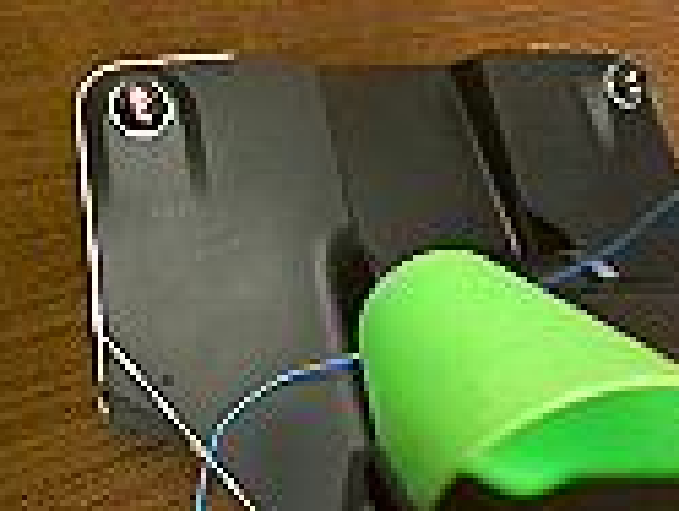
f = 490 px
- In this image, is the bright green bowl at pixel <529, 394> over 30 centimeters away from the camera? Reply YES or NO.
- NO.
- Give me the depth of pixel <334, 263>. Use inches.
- 17.1 inches.
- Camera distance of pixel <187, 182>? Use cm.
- 41.7 centimeters.
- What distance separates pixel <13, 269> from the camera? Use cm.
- 51.1 centimeters.
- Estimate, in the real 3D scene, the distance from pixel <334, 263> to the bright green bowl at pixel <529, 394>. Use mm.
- 324 millimeters.
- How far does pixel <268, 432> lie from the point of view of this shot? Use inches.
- 15.1 inches.
